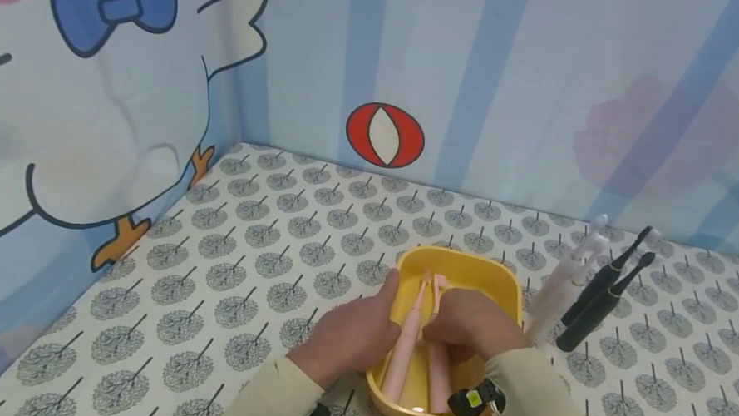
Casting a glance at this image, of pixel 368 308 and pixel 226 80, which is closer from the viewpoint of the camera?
pixel 368 308

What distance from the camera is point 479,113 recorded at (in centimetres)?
67.6

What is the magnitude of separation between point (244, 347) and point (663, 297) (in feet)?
2.019

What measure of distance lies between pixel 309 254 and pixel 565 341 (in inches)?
14.72

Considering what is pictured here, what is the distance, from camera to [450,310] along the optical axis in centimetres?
44.9

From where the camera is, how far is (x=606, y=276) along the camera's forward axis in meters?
0.527

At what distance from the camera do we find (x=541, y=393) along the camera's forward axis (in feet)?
1.150

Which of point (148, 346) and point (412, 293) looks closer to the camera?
point (148, 346)

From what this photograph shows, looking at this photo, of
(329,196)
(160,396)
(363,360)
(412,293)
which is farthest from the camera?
(329,196)

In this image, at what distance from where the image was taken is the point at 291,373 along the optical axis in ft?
1.277

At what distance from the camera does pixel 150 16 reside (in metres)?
0.489

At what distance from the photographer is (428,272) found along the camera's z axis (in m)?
0.597

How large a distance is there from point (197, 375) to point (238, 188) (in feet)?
1.097

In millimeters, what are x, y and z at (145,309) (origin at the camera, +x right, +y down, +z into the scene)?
(-265, 133, 538)

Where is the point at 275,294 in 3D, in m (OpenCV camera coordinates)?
(-0.121, 0.124, 0.573)

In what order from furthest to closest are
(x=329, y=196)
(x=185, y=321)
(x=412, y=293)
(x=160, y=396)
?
1. (x=329, y=196)
2. (x=412, y=293)
3. (x=185, y=321)
4. (x=160, y=396)

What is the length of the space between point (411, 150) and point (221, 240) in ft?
1.137

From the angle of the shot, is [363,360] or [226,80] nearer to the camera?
[363,360]

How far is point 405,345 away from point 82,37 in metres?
0.479

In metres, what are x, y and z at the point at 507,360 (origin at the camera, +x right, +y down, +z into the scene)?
(0.124, 0.151, 0.379)

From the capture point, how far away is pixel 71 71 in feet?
1.414

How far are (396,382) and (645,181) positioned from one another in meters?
0.543

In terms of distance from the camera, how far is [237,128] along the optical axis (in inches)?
31.46
